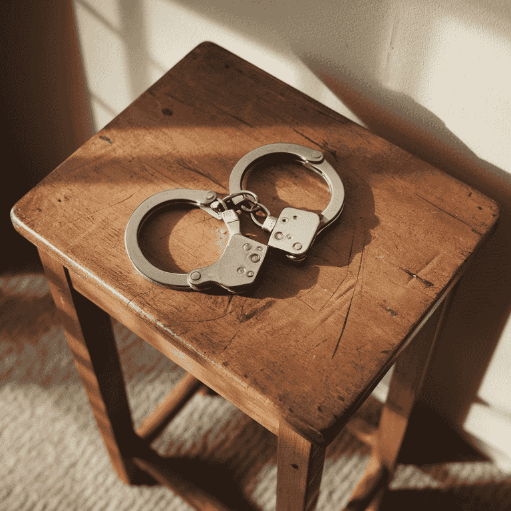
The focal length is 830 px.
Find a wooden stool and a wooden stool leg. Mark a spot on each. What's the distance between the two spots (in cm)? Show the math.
Wooden stool: at (291, 305), depth: about 58.1 cm
Wooden stool leg: at (97, 370), depth: about 76.1 cm
Offset across the image: about 18.4 cm
Depth offset = 76.1 - 58.1 = 18.0 cm
Distance = sqrt(offset across the image^2 + depth offset^2) = sqrt(18.4^2 + 18.0^2) = 25.7 cm
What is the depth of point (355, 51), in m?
0.69
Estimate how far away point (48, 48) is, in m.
0.96
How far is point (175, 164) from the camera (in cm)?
64.9
